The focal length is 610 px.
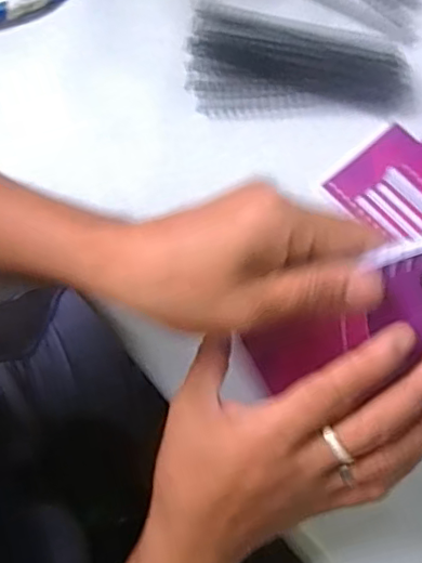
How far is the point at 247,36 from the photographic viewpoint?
0.444 metres

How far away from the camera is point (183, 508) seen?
0.300 metres

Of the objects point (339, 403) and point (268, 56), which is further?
point (268, 56)

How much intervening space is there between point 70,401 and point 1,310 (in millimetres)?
100

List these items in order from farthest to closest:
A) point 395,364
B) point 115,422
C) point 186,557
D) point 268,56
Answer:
point 115,422, point 268,56, point 186,557, point 395,364

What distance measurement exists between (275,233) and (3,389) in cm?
31.7

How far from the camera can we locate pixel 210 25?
0.441 meters

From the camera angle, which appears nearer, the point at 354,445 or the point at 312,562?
the point at 354,445

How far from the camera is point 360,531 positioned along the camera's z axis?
35.9cm

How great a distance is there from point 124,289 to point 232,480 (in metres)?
0.100

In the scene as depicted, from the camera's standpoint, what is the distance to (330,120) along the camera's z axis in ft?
1.442

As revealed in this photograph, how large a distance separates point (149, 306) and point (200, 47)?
25.9 centimetres

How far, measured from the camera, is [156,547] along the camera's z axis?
0.998 ft

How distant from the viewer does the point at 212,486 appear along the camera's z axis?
29.2 cm

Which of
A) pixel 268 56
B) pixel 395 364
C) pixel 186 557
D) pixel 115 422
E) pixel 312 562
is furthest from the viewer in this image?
pixel 115 422

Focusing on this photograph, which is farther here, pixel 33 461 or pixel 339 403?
pixel 33 461

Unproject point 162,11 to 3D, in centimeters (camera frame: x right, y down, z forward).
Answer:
(-3.7, -21.1, 45.3)

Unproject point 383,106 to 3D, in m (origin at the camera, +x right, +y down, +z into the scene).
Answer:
(0.124, -0.128, 0.442)

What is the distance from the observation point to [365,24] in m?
0.462

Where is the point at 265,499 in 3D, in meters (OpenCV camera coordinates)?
(0.024, 0.097, 0.291)

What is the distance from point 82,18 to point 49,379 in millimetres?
292

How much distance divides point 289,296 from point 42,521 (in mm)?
288

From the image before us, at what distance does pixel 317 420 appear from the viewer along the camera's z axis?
27.6 cm
